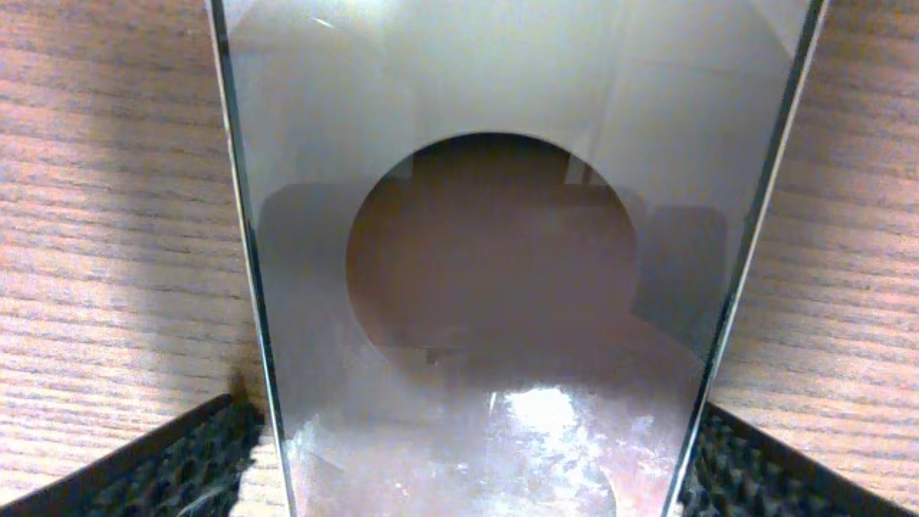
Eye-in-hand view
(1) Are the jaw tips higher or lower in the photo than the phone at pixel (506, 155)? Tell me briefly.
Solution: The jaw tips are lower in the photo.
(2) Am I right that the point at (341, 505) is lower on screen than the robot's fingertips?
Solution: Yes.
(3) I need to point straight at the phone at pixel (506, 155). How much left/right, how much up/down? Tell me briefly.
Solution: You'd go 0.7 centimeters to the right and 5.6 centimeters up.
